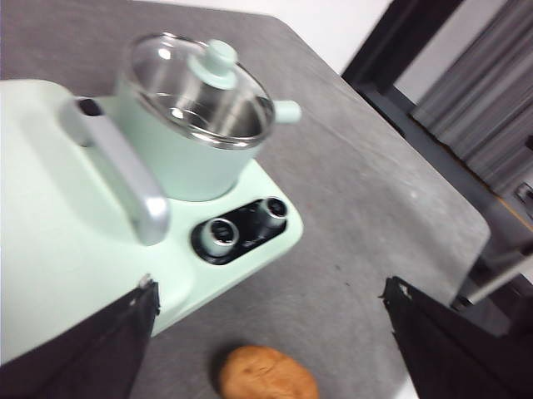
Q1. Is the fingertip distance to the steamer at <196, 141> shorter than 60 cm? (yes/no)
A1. Yes

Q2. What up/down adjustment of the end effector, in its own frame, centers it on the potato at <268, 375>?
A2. Down 20.0 cm

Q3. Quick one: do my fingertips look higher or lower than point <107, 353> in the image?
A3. Higher

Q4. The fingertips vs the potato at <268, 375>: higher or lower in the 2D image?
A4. Higher

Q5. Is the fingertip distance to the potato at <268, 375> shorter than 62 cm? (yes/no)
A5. Yes

